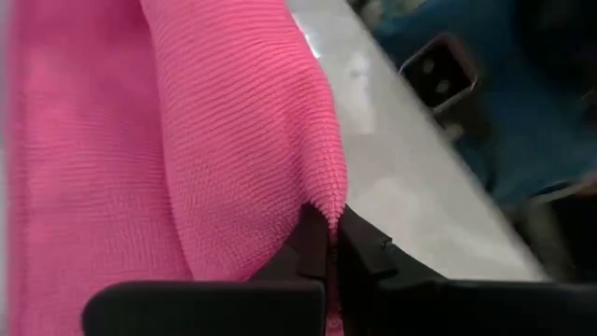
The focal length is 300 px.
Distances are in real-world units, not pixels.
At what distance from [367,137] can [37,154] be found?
171 mm

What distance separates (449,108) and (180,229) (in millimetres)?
206

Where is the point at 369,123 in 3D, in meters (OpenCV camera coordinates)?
(0.047, -0.032, 0.206)

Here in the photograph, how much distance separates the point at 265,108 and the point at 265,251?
0.052 meters

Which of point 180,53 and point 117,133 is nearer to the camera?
point 180,53

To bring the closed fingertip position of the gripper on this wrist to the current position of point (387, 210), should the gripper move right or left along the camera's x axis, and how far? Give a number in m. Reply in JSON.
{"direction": "right", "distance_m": 0.043}

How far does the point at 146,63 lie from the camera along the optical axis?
15.3cm

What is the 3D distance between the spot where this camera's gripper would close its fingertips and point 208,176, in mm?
47

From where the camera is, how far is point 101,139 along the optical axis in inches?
5.19

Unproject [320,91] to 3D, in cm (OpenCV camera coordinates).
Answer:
(0.7, -2.9, 11.1)

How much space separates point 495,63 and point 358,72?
3.70 inches

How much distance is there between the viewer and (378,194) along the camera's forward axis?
186 millimetres

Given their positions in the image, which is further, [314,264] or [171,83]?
[171,83]

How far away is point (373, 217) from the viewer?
0.584 feet

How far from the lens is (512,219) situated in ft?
0.752

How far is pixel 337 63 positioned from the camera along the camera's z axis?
0.709ft

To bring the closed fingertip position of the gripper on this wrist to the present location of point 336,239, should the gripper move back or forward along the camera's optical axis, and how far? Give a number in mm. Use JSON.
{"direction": "back", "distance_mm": 20}

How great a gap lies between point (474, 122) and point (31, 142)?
263mm

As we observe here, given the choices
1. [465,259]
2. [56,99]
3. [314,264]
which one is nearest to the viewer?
[314,264]

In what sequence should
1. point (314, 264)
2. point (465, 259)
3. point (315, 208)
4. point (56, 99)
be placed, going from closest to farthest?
point (314, 264), point (315, 208), point (56, 99), point (465, 259)

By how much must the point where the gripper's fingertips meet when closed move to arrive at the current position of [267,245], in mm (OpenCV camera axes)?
(-23, 8, 2)

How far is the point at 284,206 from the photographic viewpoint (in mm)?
109

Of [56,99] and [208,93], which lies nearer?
[208,93]

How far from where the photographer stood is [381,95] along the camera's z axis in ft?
0.728

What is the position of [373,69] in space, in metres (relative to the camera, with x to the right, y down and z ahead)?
(0.055, -0.077, 0.230)

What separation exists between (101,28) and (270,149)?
0.382 feet

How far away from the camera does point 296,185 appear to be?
0.353 feet
